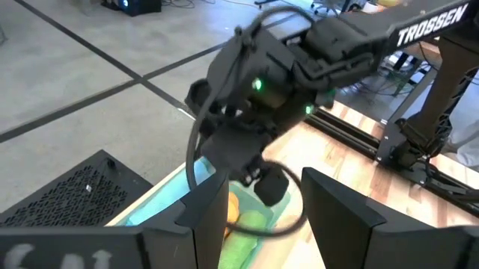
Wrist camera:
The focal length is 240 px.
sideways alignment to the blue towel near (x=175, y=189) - 120 millimeters to the left
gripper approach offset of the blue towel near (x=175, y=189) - 248 millimeters
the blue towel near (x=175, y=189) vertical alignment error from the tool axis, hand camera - 162 millimeters down
